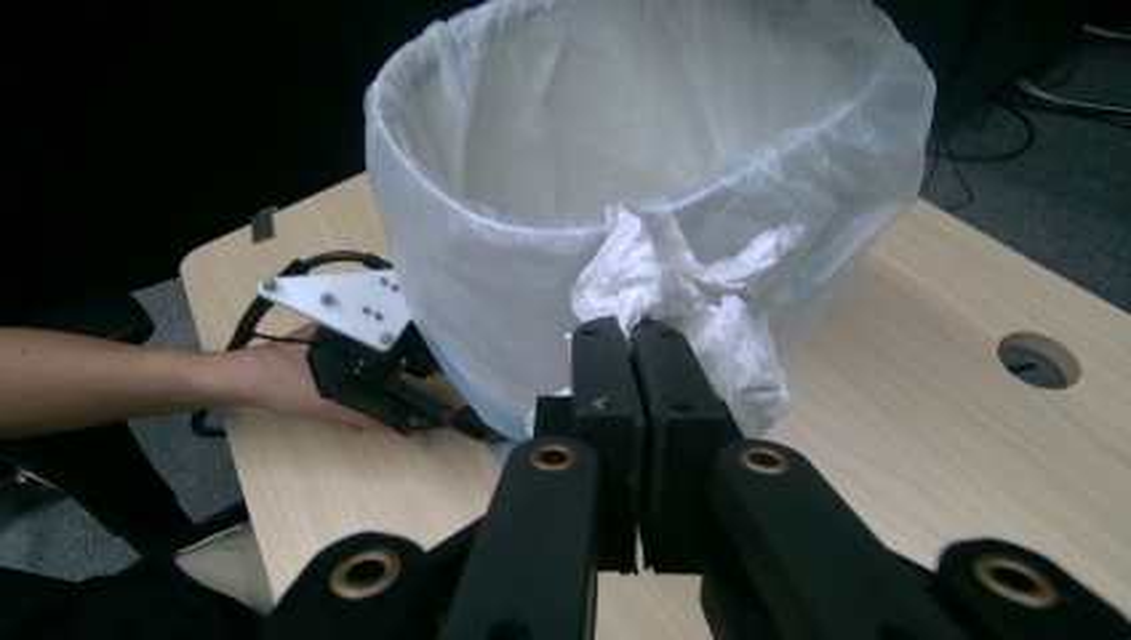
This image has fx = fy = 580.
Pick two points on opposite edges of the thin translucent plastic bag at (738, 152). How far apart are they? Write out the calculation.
Real size ≈ 22.9 cm
Edge pixels: (393, 252), (932, 97)
Size in pixels = sqrt((932 - 393)^2 + (252 - 97)^2) = 561 px
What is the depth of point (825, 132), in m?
0.207
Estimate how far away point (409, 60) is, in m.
0.277
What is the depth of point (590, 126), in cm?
37.4
